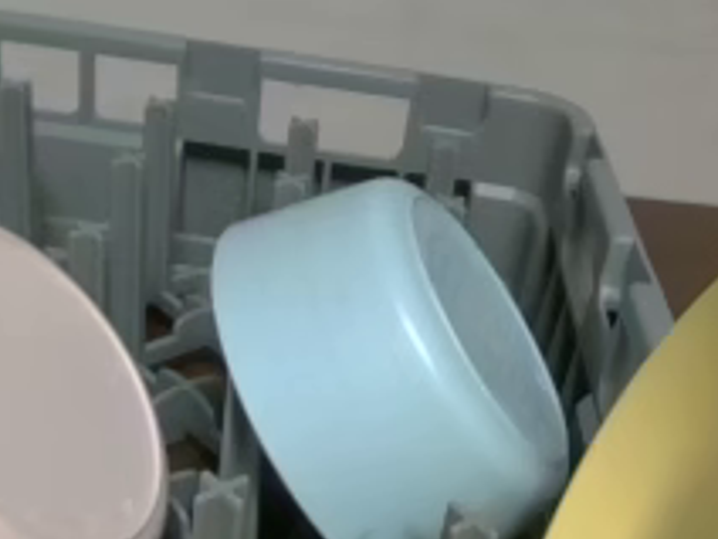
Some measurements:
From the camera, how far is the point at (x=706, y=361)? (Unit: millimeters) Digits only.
224

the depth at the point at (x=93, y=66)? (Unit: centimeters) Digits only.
46.3

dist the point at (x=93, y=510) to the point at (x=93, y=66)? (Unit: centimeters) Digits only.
26.6

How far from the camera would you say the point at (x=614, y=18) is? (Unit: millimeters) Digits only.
586

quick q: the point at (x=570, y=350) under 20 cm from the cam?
no

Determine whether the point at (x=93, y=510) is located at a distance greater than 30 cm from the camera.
no

